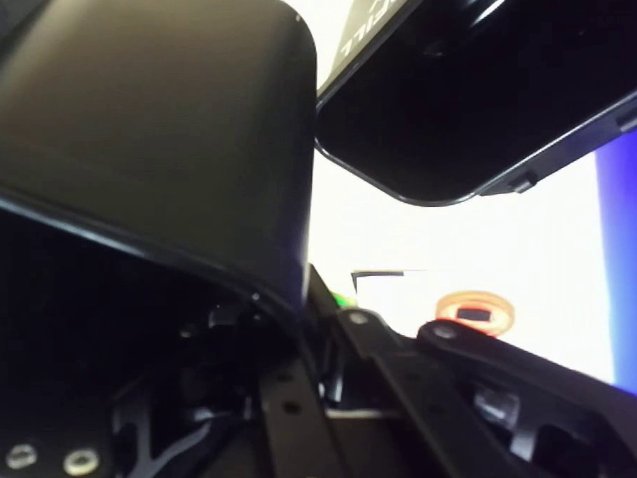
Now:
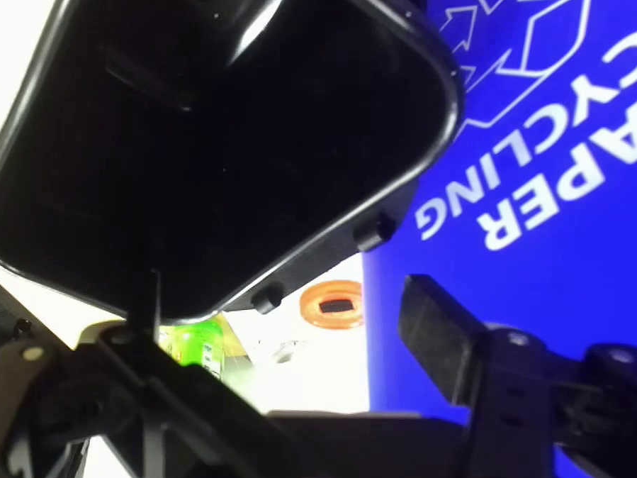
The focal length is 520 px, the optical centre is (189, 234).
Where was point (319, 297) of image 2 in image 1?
[457, 303]
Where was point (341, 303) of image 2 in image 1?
[478, 313]
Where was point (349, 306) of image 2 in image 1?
[486, 317]
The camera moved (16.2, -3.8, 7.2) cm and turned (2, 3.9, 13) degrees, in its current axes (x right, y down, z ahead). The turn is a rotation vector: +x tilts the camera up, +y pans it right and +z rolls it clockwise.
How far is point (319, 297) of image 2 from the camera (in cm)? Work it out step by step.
In image 1: (457, 303)
Lens distortion: small
Corrected for the turn = (457, 303) rotated by (-2, -3.9, -13) degrees = (425, 262)
Disparity in x = 425 - 319 = 106 px
Pixels from centre = 425 - 189 = 236 px
Depth = (focal length · move right - pixels from centre · move ahead) / disparity = (520 · 16.2 - 236 · 7.2) / 106 = (8424 - 1699.2) / 106 = 6724.8 / 106 = 63.4 cm
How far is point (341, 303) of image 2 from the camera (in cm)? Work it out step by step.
In image 1: (478, 313)
Lens distortion: small
Corrected for the turn = (478, 313) rotated by (-2, -3.9, -13) degrees = (446, 267)
Disparity in x = 446 - 341 = 105 px
Pixels from centre = 446 - 189 = 257 px
Depth = (focal length · move right - pixels from centre · move ahead) / disparity = (520 · 16.2 - 257 · 7.2) / 105 = (8424 - 1850.4) / 105 = 6573.6 / 105 = 62.6 cm
